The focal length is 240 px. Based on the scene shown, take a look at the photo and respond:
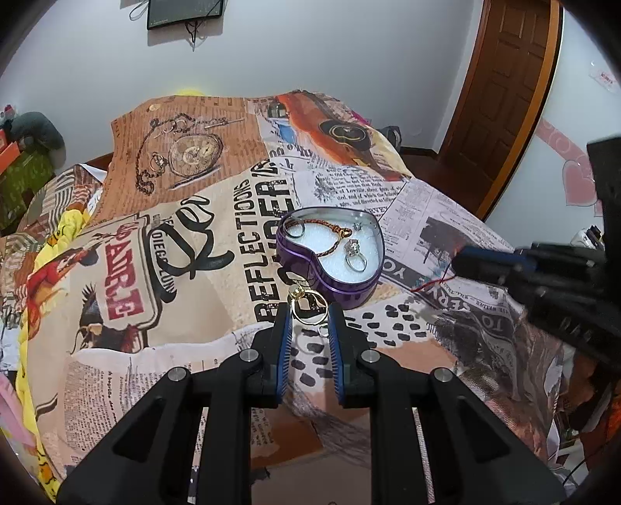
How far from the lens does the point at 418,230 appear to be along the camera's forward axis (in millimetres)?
275

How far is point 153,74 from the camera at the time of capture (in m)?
0.795

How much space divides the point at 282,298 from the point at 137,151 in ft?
1.675

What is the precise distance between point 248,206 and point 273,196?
0.116ft

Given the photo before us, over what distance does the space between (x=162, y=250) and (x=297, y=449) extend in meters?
0.226

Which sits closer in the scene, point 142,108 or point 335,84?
point 142,108

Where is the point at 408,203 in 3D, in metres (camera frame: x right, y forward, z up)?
(0.139, 0.317, 0.066)

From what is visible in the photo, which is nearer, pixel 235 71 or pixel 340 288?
pixel 340 288

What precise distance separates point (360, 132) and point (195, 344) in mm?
684

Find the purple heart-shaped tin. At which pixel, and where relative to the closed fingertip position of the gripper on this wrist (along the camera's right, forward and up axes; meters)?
(330,278), offset (0.015, 0.046, 0.014)

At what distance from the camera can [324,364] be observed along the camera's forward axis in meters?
0.152

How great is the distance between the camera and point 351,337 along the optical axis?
0.091m

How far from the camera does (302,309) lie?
185 mm

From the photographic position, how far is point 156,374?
0.432 ft

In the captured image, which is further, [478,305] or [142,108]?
[142,108]

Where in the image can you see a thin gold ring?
(309, 309)

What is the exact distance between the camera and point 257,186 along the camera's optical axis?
0.929 ft

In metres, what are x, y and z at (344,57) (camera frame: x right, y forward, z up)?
(0.205, 1.119, 1.199)

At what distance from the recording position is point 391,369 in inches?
2.74
